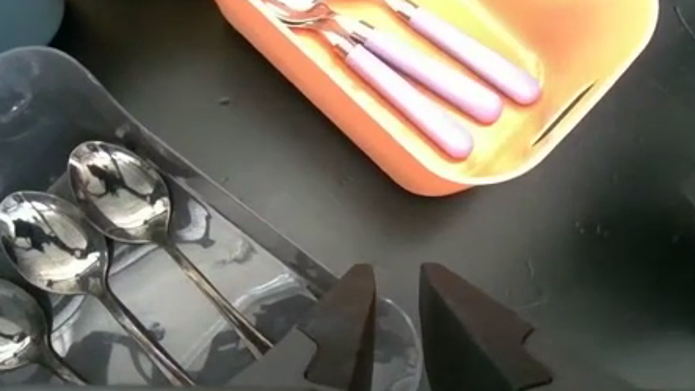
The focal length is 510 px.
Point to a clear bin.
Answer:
(27, 127)

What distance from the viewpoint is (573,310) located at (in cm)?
26.8

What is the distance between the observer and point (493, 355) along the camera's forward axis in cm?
6.6

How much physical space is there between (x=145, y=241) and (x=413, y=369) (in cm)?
14.7

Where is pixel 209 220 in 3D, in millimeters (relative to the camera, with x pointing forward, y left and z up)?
(257, 70, -13)

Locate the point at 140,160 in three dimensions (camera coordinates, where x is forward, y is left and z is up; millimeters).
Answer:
(237, 97, 16)

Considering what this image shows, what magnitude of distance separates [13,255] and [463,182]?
0.647 feet

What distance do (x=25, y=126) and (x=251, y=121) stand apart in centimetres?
10.6

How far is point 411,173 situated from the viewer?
0.23m

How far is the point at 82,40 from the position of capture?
11.06 inches

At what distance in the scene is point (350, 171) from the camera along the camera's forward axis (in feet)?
0.91

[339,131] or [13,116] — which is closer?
[13,116]

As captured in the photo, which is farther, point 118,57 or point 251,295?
point 118,57

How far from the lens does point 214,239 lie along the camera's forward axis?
0.839 feet

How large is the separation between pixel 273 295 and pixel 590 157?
193 millimetres

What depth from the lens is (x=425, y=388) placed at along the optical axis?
0.25 m

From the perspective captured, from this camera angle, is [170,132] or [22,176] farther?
[170,132]

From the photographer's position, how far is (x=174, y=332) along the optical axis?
246 mm
